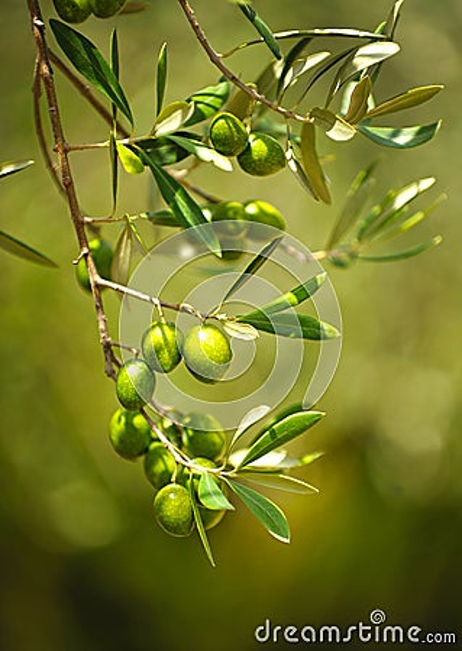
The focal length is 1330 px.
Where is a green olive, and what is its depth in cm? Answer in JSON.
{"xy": [207, 352], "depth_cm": 46.8}
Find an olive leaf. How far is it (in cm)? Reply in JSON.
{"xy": [183, 206], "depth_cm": 50.2}
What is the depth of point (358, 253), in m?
0.668
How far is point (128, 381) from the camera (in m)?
0.480
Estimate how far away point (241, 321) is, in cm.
48.3
